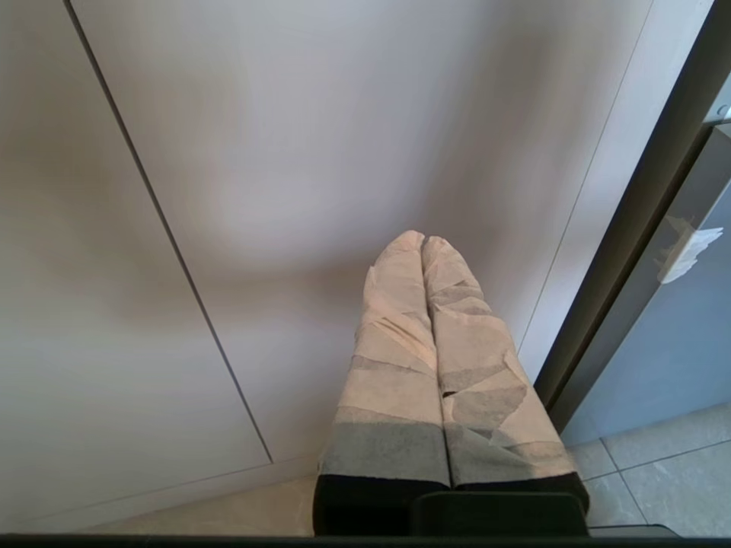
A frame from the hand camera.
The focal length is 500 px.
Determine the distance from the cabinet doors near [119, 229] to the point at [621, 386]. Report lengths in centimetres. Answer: 81.8 centimetres
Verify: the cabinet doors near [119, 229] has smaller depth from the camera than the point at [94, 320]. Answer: yep
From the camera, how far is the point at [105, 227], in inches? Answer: 17.7 inches
